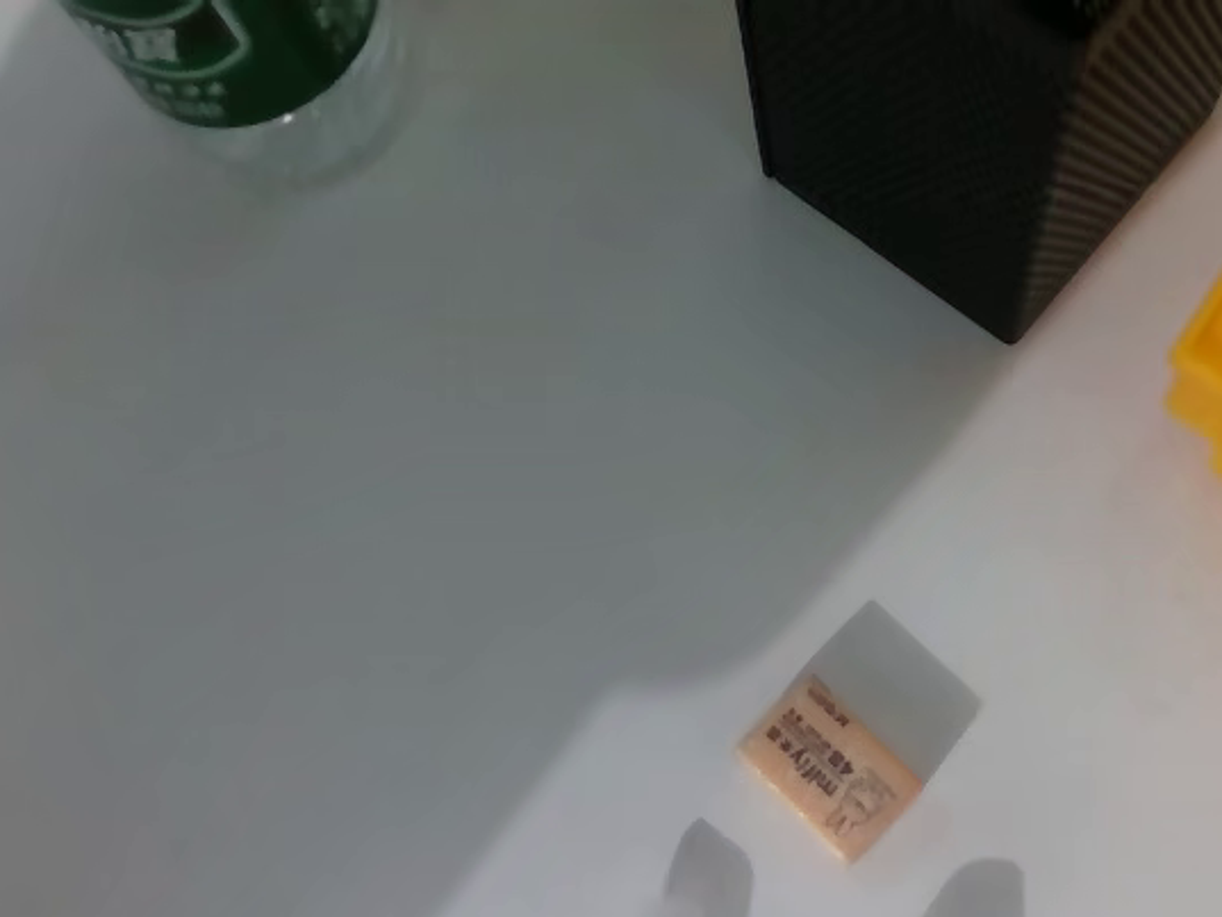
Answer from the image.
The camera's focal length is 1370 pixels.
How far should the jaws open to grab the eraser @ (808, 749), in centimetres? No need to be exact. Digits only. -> 2
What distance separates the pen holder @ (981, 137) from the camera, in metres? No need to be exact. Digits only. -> 0.23
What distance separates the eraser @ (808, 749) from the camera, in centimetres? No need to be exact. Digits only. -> 26
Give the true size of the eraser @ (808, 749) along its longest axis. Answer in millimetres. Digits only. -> 31
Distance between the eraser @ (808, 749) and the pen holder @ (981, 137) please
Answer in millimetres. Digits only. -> 116
